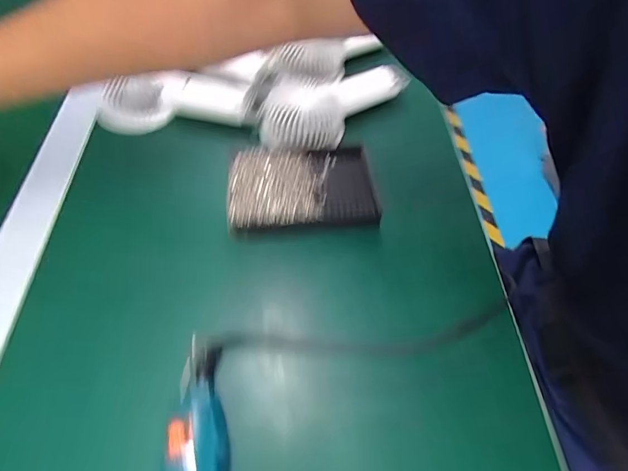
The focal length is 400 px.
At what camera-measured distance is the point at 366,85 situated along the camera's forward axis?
0.46m

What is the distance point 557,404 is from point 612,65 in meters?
0.27

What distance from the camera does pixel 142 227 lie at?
433 mm

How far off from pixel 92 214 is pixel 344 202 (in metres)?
0.26

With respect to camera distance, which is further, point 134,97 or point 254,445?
point 254,445

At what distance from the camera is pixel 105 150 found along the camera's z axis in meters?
0.39

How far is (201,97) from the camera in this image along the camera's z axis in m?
0.41

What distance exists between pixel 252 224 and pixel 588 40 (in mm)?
259

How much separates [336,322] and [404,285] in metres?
0.10

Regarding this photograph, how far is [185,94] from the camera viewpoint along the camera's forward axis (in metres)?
0.41

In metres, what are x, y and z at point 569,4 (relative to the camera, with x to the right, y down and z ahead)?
(0.130, -0.118, 0.203)

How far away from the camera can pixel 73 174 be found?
14.89 inches

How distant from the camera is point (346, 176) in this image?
396 mm

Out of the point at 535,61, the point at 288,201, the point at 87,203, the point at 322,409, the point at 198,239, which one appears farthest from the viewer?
the point at 322,409

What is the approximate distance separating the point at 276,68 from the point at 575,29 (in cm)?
31.5

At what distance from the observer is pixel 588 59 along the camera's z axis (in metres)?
0.21

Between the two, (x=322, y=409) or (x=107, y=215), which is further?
(x=322, y=409)

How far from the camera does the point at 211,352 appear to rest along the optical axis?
0.926 ft

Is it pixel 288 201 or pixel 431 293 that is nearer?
pixel 288 201

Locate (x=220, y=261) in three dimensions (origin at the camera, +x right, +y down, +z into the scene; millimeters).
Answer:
(-111, 31, 476)

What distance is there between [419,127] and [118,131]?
32.8 centimetres

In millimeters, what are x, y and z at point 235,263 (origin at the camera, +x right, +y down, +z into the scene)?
(-94, 34, 480)

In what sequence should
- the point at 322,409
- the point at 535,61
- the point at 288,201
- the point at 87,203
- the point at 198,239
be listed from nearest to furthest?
the point at 535,61
the point at 288,201
the point at 87,203
the point at 198,239
the point at 322,409
